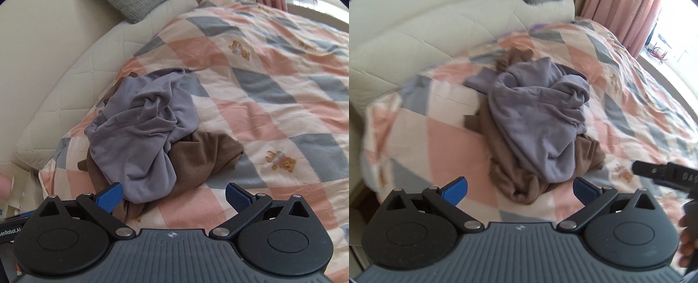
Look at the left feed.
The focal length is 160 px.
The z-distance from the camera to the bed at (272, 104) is 36.7 cm.
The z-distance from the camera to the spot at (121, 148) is 32.5 cm.
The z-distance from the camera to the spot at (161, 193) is 29.4 cm.
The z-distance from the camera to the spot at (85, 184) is 35.4 cm.
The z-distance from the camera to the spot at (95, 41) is 67.0 cm.
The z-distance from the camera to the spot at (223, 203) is 30.7 cm.
